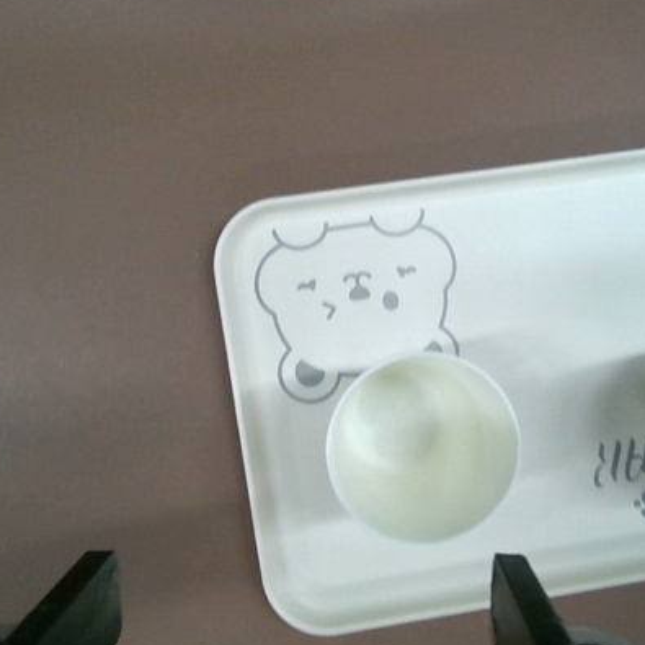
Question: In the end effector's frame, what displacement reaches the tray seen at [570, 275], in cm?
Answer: 12.8 cm to the right; 8.6 cm up; 17.5 cm forward.

